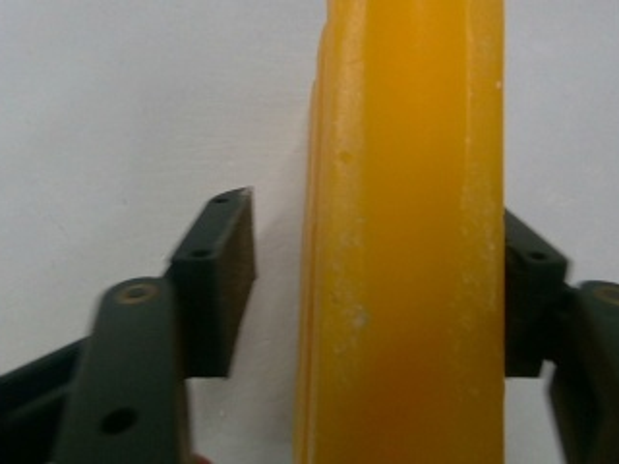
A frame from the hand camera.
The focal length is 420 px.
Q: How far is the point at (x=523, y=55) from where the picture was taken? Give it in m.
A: 0.141
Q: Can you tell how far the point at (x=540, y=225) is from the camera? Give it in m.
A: 0.135
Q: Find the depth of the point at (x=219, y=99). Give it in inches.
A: 5.3
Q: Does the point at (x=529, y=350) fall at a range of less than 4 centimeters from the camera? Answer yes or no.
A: No.
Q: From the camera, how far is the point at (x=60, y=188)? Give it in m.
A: 0.128
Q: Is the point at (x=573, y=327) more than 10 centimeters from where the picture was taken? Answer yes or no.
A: No.
